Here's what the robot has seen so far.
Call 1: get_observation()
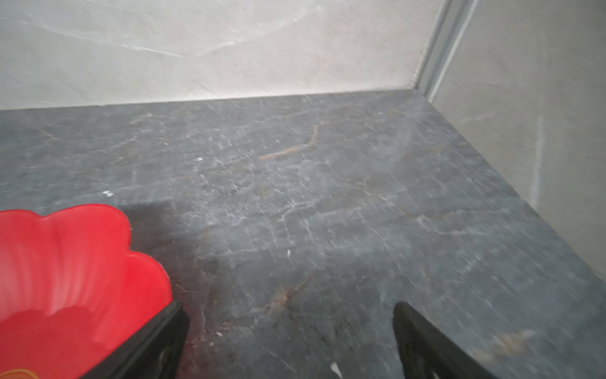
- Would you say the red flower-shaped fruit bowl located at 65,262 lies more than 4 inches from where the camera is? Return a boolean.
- True
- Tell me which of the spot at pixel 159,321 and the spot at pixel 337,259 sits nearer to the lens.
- The spot at pixel 159,321
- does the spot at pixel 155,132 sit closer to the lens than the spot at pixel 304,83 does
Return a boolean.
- True
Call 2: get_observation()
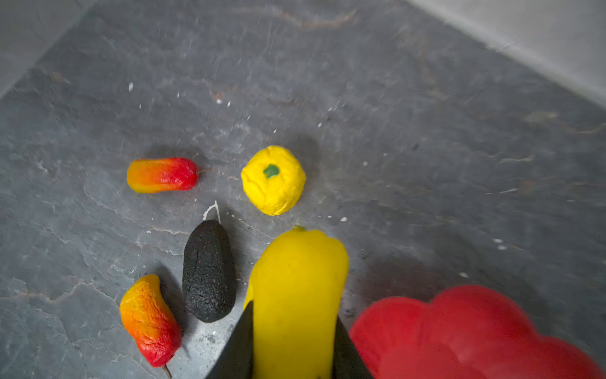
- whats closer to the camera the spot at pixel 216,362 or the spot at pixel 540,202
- The spot at pixel 216,362
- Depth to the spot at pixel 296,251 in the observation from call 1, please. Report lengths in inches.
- About 7.9 inches
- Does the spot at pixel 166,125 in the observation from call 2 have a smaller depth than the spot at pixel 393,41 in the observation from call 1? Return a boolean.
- True
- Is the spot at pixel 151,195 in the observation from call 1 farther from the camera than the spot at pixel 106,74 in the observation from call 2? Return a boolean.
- False
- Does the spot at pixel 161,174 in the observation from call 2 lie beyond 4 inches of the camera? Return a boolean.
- True
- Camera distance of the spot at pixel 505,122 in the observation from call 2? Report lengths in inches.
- About 10.3 inches
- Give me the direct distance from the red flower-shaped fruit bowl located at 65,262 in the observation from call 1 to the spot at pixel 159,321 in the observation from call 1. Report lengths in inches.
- About 6.5 inches
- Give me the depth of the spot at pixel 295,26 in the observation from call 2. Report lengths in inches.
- About 11.7 inches
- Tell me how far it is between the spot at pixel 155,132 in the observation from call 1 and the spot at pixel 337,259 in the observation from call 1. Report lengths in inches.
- About 12.7 inches
